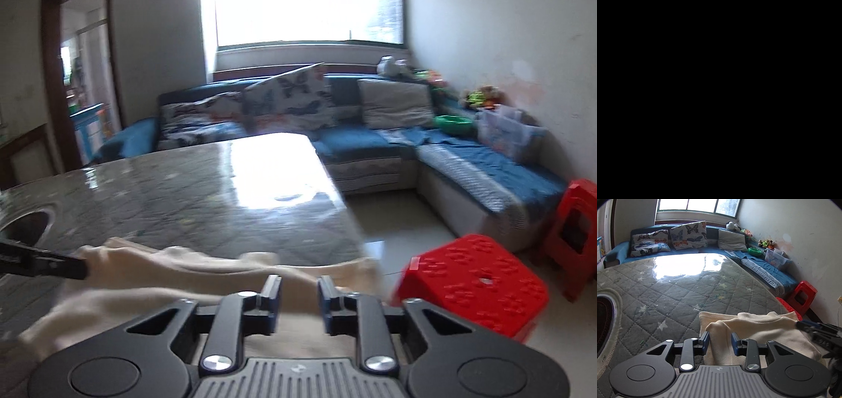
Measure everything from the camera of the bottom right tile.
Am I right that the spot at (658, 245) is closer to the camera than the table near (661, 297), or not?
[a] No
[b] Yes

a

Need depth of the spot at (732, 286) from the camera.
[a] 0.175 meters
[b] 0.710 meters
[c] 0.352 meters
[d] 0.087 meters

c

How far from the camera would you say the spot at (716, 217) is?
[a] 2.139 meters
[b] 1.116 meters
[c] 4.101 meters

a

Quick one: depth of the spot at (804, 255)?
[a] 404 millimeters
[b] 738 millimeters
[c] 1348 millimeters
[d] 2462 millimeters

c

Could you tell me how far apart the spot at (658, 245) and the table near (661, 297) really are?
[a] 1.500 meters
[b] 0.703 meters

a

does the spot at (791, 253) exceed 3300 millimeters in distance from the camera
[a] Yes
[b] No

b

